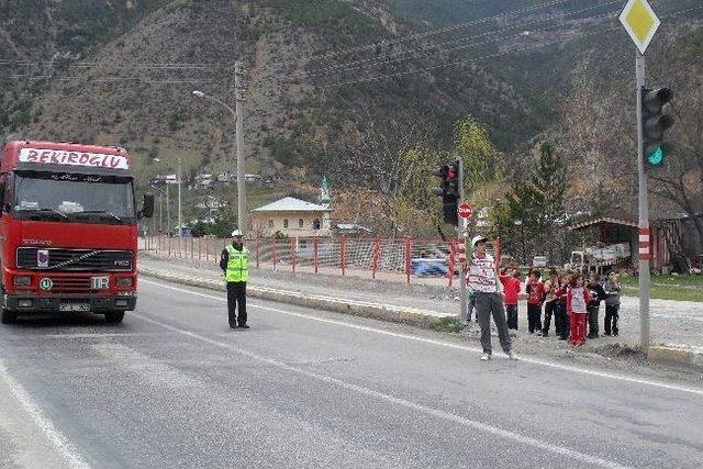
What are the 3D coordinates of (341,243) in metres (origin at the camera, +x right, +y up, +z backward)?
(-0.36, -0.31, -29.09)

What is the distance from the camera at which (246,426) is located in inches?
293

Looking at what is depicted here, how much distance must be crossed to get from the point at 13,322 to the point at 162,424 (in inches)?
360

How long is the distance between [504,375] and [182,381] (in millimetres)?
3934

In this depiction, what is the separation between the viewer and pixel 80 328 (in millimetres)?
14922

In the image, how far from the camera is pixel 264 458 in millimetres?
6406

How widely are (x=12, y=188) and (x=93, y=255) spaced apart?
69.0 inches

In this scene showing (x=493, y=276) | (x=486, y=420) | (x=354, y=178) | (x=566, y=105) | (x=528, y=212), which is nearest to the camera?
(x=486, y=420)

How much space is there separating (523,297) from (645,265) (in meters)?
9.98

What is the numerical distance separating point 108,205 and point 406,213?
33.3 m

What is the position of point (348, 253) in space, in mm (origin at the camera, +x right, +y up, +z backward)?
(-94, -640, -28672)

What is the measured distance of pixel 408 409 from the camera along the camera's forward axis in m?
8.23

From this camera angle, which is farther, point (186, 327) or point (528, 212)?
point (528, 212)

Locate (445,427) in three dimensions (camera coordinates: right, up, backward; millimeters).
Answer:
(834, -1717, -7430)

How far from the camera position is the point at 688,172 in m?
45.2

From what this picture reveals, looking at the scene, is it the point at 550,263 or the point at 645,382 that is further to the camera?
the point at 550,263

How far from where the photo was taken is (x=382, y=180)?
50344 millimetres

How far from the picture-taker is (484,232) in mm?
47188

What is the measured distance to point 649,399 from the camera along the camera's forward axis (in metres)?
8.84

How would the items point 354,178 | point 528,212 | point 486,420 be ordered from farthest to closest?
point 354,178 → point 528,212 → point 486,420

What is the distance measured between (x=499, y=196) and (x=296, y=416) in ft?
157

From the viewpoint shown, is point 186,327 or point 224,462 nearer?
point 224,462

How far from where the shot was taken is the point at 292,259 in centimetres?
3253
